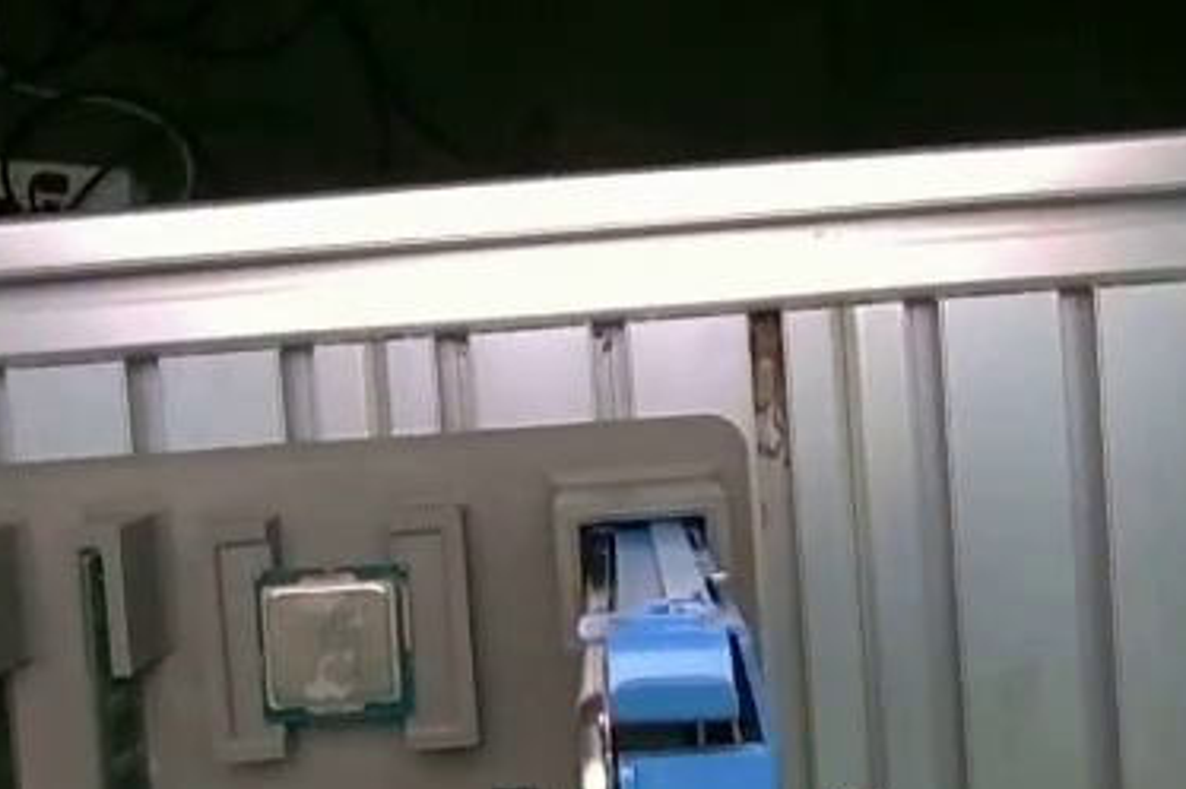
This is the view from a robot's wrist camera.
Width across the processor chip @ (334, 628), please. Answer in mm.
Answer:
Around 35 millimeters
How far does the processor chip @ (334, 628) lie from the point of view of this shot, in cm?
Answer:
Around 30.0 centimeters
